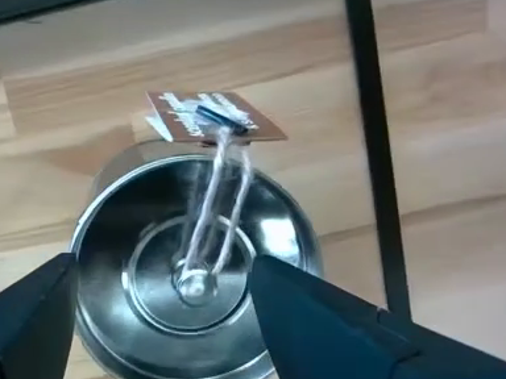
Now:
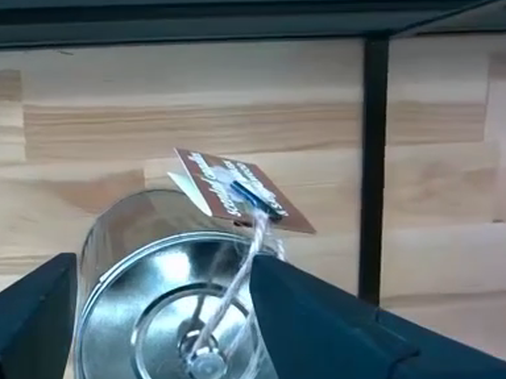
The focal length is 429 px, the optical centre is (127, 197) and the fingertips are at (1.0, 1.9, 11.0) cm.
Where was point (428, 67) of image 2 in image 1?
out of view
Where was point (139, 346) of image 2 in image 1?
[132, 282]
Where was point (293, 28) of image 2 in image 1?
out of view
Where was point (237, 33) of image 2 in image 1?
out of view
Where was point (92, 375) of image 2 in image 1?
[92, 315]
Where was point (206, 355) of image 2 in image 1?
[195, 278]
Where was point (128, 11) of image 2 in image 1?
out of view
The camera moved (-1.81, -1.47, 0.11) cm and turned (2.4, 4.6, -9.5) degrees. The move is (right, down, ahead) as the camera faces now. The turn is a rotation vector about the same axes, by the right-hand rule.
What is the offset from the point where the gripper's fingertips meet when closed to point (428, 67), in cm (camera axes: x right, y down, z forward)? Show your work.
Match in image 1: out of view, so can't triangulate
Depth by eye ≈ 22.4 cm
Right of the camera ≈ 16.0 cm
Down from the camera ≈ -6.9 cm
From the fingertips = (right, down, depth) - fingertips = (16.0, -6.9, 22.4) - (1.0, 1.9, 11.0) = (15.0, -8.8, 11.4) cm
Is that point where the fingertips would close? no
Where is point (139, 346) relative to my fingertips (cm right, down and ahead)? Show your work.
Match in image 1: (132, 282)
Lens distortion: small
Without the rotation = (132, 282) rotated by (-2.4, -4.6, 9.5) degrees = (82, 298)
Parallax in x = 82 - 139 = -57 px
Pixels from centre = 82 - 127 = -45 px
Depth = (focal length · move right - pixels from centre · move ahead) / parallax = (429 · (-1.81) - (-45) · 0.11) / (-57) = (-776.49 - (-4.95)) / (-57) = -771.54 / (-57) = 13.5 cm
Right of the camera = (x - centre x) · depth / focal length = (139 - 127) · 13.5 / 429 = 0.4 cm
Down from the camera = (y - centre y) · depth / focal length = (346 - 197) · 13.5 / 429 = 4.7 cm
From the fingertips = (right, down, depth) - fingertips = (0.4, 4.7, 13.5) - (1.0, 1.9, 11.0) = (-0.6, 2.8, 2.5) cm
Is that point where the fingertips would close? no
